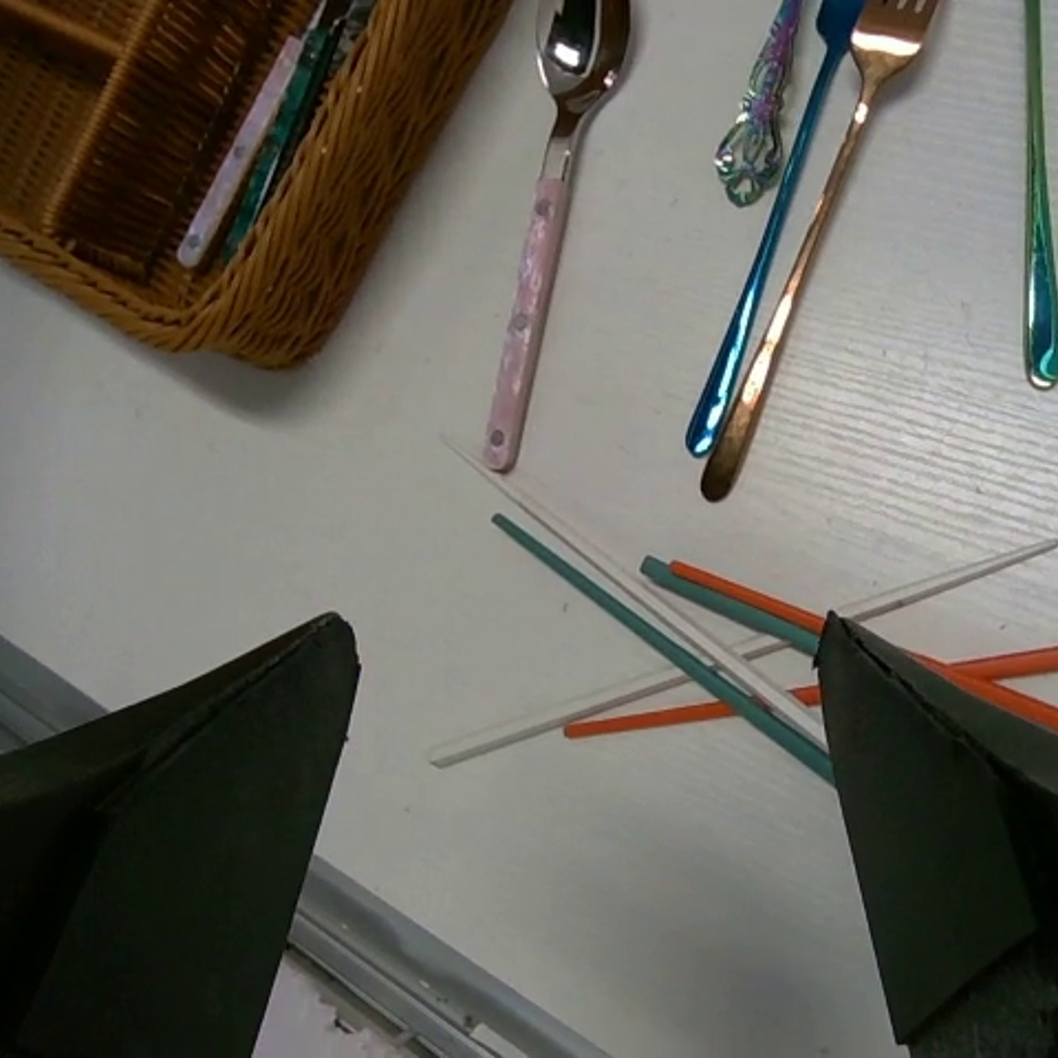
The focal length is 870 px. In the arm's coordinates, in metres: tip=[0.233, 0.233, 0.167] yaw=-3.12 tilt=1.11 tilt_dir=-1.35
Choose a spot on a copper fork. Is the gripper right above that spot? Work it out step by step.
Copper fork: at (889, 34)
Where the gripper would land: (776, 671)
Offset right in the picture ≈ 0.050 m
Offset up in the picture ≈ 0.215 m
Picture right, in the arm's axes = (cos(yaw), sin(yaw)) = (cos(-3.12), sin(-3.12)) = (-1.000, -0.022)
Picture up, in the arm's axes = (-sin(yaw), cos(yaw)) = (0.022, -1.000)
Move = offset right × picture right + offset up × picture up = 0.050 × (-1.000, -0.022) + 0.215 × (0.022, -1.000) = (-0.045, -0.216) m
Target = tip + move = (0.233, 0.233) + (-0.045, -0.216) = (0.188, 0.017) m
Distance to move = √((-0.045)² + (-0.216)²) = 0.221 m
Lined up (within 0.02 m)? 0.221 ≥ 0.02, so no
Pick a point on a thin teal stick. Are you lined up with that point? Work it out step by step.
Thin teal stick: at (613, 607)
Where the gripper would land: (776, 671)
Offset right in the picture ≈ -0.058 m
Offset up in the picture ≈ 0.023 m
Picture right, in the arm's axes = (cos(yaw), sin(yaw)) = (cos(-3.12), sin(-3.12)) = (-1.000, -0.022)
Picture up, in the arm's axes = (-sin(yaw), cos(yaw)) = (0.022, -1.000)
Move = offset right × picture right + offset up × picture up = -0.058 × (-1.000, -0.022) + 0.023 × (0.022, -1.000) = (0.059, -0.022) m
Target = tip + move = (0.233, 0.233) + (0.059, -0.022) = (0.292, 0.211) m
Distance to move = √(0.059² + (-0.022)²) = 0.063 m
Lined up (within 0.02 m)? 0.063 ≥ 0.02, so no
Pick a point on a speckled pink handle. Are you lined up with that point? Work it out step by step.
Speckled pink handle: at (549, 197)
Where the gripper would land: (776, 671)
Offset right in the picture ≈ -0.080 m
Offset up in the picture ≈ 0.184 m
Picture right, in the arm's axes = (cos(yaw), sin(yaw)) = (cos(-3.12), sin(-3.12)) = (-1.000, -0.022)
Picture up, in the arm's axes = (-sin(yaw), cos(yaw)) = (0.022, -1.000)
Move = offset right × picture right + offset up × picture up = -0.080 × (-1.000, -0.022) + 0.184 × (0.022, -1.000) = (0.084, -0.182) m
Target = tip + move = (0.233, 0.233) + (0.084, -0.182) = (0.317, 0.051) m
Distance to move = √(0.084² + (-0.182)²) = 0.200 m
Lined up (within 0.02 m)? 0.200 ≥ 0.02, so no
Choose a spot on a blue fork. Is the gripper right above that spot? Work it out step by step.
Blue fork: at (834, 34)
Where the gripper would land: (776, 671)
Offset right in the picture ≈ 0.031 m
Offset up in the picture ≈ 0.226 m
Picture right, in the arm's axes = (cos(yaw), sin(yaw)) = (cos(-3.12), sin(-3.12)) = (-1.000, -0.022)
Picture up, in the arm's axes = (-sin(yaw), cos(yaw)) = (0.022, -1.000)
Move = offset right × picture right + offset up × picture up = 0.031 × (-1.000, -0.022) + 0.226 × (0.022, -1.000) = (-0.026, -0.227) m
Target = tip + move = (0.233, 0.233) + (-0.026, -0.227) = (0.207, 0.006) m
Distance to move = √((-0.026)² + (-0.227)²) = 0.228 m
Lined up (within 0.02 m)? 0.228 ≥ 0.02, so no
